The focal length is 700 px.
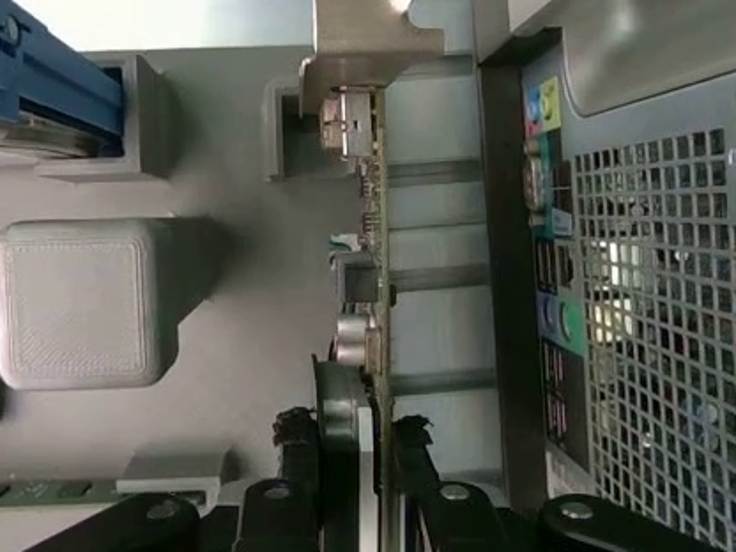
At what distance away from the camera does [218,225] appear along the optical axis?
252 millimetres

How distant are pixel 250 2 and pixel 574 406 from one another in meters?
0.181

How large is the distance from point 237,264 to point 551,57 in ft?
0.421

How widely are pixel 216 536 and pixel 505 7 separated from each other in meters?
0.171

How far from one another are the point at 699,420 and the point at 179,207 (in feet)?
0.583

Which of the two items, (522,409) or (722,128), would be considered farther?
(522,409)

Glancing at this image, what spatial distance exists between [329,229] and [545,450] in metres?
0.111

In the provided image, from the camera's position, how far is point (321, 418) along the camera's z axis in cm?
14.8

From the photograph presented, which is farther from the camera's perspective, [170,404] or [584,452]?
[170,404]

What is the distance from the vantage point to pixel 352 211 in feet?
0.843

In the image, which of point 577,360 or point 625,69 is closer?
point 625,69

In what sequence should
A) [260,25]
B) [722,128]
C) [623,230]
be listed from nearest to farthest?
[722,128], [623,230], [260,25]

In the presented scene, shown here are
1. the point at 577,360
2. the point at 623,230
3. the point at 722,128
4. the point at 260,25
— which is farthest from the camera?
the point at 260,25

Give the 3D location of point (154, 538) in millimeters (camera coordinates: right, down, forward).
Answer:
(-29, 36, 96)

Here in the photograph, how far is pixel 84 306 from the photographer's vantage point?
0.113 meters

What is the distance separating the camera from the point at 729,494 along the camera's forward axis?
0.486 feet

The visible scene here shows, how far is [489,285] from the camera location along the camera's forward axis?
10.58 inches

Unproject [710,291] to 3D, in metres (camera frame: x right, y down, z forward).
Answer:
(0.071, 0.003, 0.150)

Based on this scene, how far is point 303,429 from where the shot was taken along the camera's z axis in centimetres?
14.4

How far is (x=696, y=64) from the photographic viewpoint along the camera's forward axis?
0.475ft

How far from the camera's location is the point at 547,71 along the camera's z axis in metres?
0.222

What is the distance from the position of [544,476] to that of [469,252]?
3.35 inches

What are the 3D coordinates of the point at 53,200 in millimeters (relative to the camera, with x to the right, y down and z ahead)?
(-115, -27, 245)
